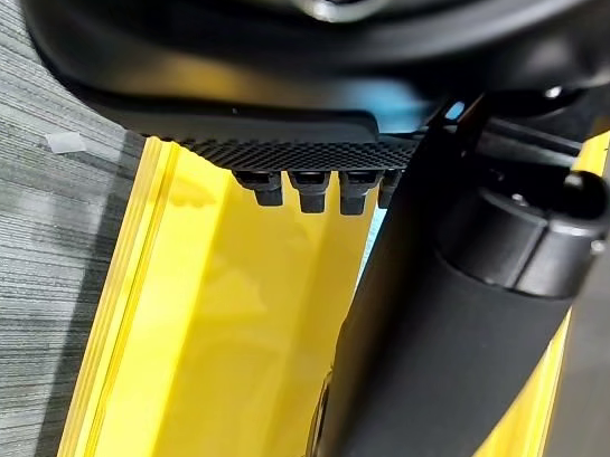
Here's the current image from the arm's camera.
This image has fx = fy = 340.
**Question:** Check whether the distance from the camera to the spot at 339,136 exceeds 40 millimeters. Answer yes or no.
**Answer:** yes

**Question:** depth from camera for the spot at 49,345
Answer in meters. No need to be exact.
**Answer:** The spot at 49,345 sits about 0.48 meters away.

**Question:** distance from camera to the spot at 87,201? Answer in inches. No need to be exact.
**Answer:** Somewhere near 19 inches.

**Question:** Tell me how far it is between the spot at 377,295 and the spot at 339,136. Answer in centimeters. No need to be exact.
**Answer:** approx 4 centimeters

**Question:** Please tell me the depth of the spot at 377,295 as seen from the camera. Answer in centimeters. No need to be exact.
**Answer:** 8 centimeters or so.

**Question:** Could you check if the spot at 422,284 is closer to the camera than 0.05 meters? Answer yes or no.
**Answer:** no

